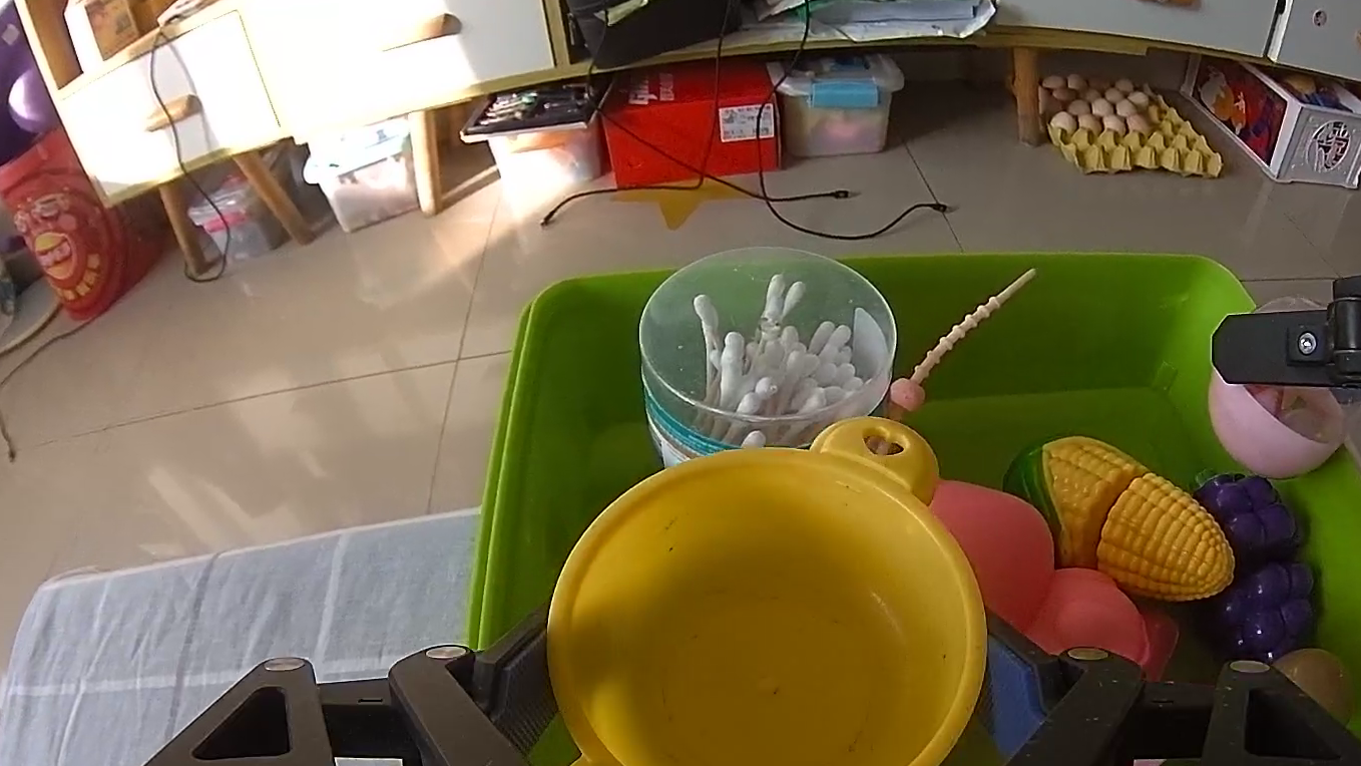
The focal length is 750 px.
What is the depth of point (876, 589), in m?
0.141
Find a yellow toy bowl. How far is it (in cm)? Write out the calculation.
Pixel: (765, 633)
Edge pixels: (547, 645), (982, 609)
Span in pixels = sqrt((982 - 547)^2 + (645 - 609)^2) = 436 px
Actual span: about 7.5 cm
Distance = focal length * actual span / span in pixels = 750 * 7.5 / 436 = 12.9 cm
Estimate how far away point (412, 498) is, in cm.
68.7
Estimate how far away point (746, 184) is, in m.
0.965
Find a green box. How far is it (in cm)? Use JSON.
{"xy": [1099, 348], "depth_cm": 26.7}
